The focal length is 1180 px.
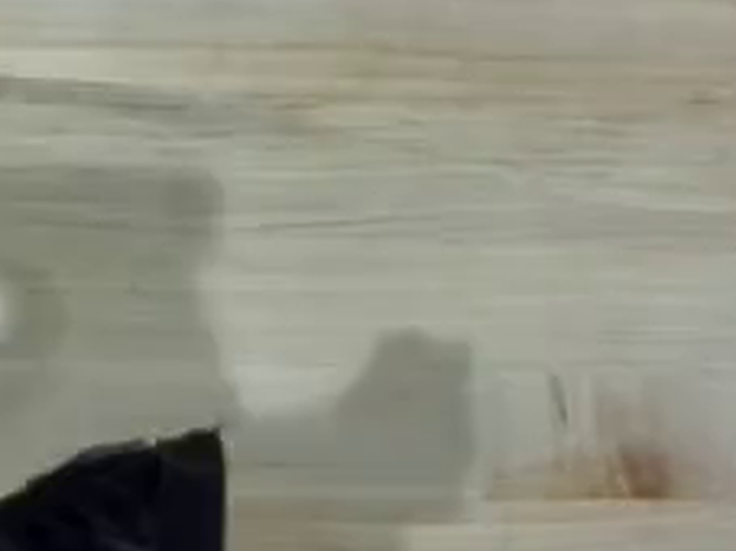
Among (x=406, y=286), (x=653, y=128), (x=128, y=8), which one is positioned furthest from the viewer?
(x=653, y=128)

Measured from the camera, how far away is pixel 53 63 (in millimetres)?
385

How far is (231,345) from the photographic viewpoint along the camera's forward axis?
0.40 metres

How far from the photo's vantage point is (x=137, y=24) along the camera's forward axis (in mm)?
394

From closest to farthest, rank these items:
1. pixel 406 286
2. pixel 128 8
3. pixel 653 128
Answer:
1. pixel 128 8
2. pixel 406 286
3. pixel 653 128

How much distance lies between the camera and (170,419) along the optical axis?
39.0cm

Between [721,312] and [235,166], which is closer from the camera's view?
[235,166]

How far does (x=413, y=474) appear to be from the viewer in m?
0.42

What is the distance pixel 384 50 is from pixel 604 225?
102 millimetres

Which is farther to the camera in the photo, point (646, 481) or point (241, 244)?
point (646, 481)

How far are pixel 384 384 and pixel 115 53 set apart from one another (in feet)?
0.48

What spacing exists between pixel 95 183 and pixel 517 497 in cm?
18.6

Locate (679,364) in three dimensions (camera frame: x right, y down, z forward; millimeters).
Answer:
(113, 34, 451)

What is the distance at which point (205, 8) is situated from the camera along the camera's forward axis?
40.2 cm

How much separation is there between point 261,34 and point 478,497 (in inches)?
7.04

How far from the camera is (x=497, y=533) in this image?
16.77 inches

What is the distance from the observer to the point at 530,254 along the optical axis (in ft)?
1.43

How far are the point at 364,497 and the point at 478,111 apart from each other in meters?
0.14

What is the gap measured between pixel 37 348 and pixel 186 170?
78 millimetres

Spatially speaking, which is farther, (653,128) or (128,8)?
(653,128)

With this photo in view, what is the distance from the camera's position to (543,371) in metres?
0.43

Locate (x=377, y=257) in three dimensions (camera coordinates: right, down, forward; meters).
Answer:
(0.003, -0.006, 0.417)

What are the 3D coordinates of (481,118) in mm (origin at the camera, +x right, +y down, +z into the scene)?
(39, -55, 431)
